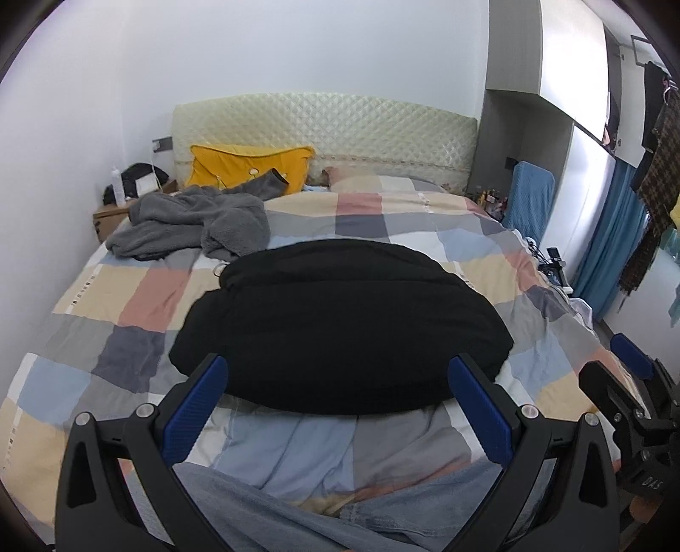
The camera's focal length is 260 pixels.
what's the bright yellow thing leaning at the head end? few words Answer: a yellow pillow
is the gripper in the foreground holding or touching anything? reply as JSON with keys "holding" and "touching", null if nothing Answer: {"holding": null, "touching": null}
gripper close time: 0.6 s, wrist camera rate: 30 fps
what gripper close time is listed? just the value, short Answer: 0.6 s
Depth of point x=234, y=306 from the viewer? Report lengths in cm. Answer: Approx. 36.2 cm.
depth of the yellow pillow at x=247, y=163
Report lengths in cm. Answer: Approx. 108.1 cm.
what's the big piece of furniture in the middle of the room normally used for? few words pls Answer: sleeping or resting on
